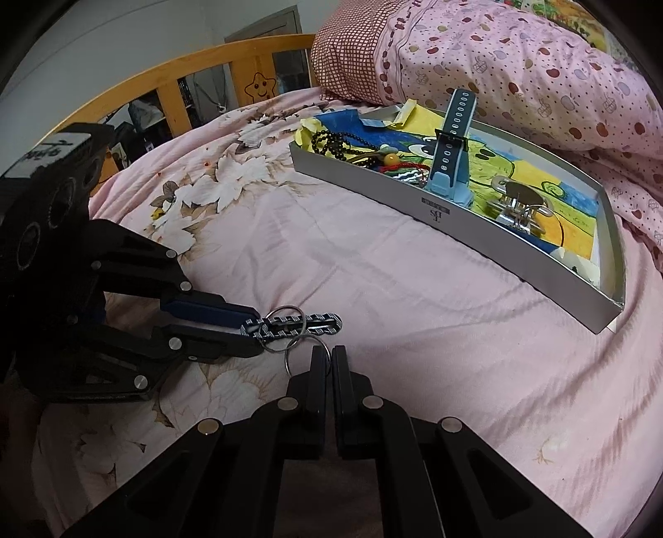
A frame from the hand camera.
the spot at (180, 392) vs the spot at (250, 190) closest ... spot at (180, 392)
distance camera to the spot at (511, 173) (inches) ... 8.9
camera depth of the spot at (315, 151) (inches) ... 10.3
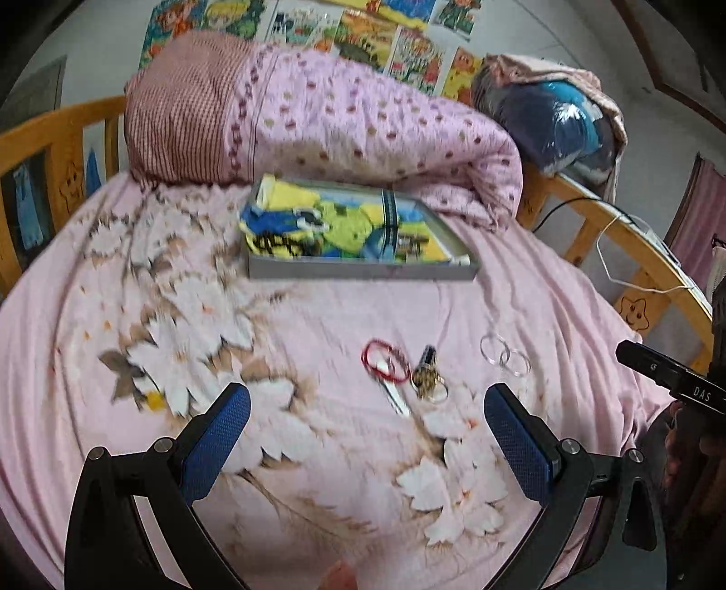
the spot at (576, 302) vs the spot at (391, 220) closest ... spot at (391, 220)
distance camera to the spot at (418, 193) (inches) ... 23.8
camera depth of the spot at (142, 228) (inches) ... 11.5
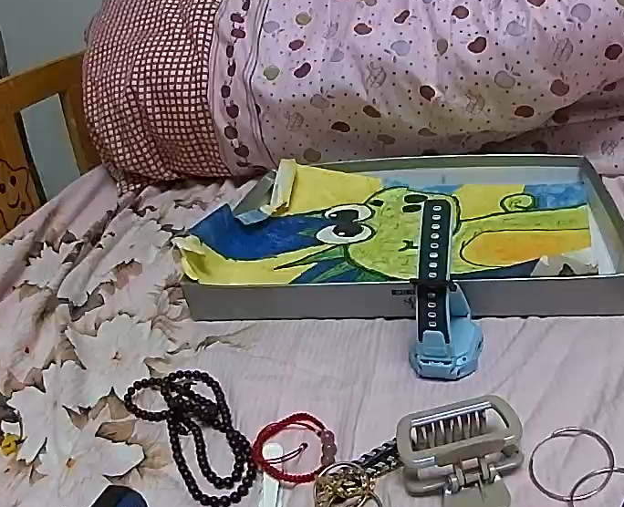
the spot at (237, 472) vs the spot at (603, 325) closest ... spot at (237, 472)
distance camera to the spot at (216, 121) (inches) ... 25.4
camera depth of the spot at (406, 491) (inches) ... 10.2
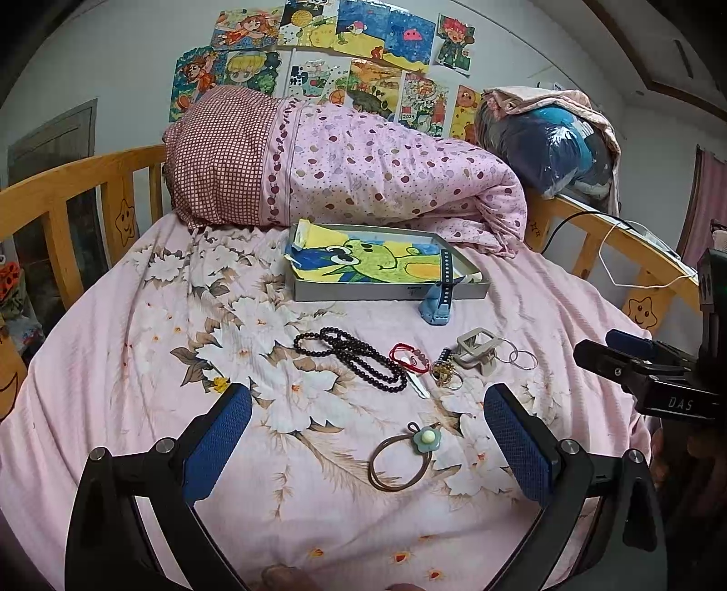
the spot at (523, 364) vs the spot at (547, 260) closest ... spot at (523, 364)
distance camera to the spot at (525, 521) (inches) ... 6.0
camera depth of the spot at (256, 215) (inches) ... 22.0
